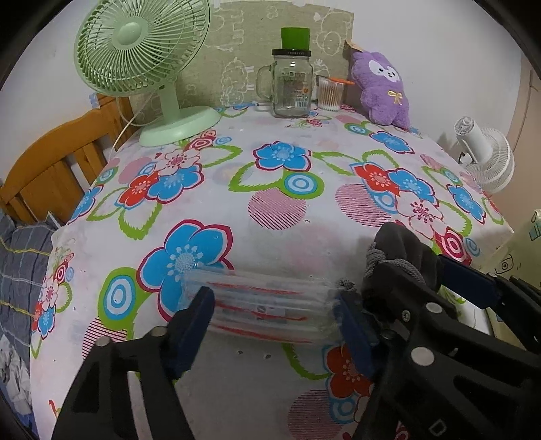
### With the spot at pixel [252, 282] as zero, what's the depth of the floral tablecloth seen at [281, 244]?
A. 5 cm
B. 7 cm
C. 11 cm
A

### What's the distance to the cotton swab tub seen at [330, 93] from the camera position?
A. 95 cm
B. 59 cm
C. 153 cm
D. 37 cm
D

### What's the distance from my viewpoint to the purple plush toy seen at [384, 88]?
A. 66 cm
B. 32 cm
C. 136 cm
B

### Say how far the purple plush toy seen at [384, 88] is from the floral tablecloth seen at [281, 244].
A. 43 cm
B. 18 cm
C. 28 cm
A

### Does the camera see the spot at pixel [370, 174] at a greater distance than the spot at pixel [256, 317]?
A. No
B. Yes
B

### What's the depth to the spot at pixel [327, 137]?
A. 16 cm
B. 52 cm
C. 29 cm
C

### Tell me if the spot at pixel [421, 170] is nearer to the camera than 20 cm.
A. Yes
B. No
B

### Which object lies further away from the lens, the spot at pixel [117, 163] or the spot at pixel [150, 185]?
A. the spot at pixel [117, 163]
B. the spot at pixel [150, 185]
A

